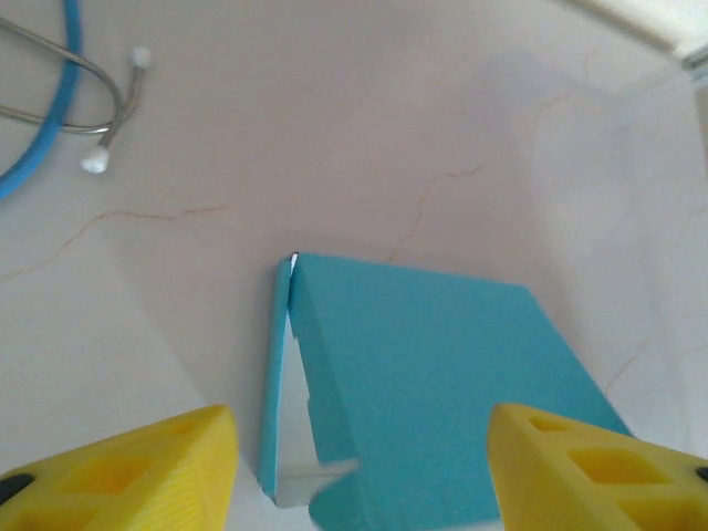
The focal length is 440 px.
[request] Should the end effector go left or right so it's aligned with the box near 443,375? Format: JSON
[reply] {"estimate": "right"}
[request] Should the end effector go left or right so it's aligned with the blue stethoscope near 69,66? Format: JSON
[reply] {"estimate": "left"}
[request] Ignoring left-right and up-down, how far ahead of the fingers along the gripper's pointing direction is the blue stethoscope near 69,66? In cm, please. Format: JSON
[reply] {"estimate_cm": 19.6}
